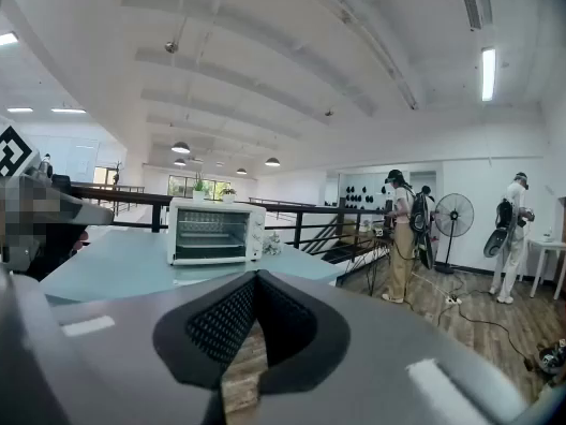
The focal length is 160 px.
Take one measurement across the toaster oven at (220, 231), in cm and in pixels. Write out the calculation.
True size ≈ 40.5 cm
Edge pixels: (168, 228), (263, 234)
Size in the image = √((263 − 168)² + (234 − 228)²) = 95 px
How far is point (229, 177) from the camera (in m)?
5.831
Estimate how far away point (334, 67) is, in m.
2.422
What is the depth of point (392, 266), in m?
1.475
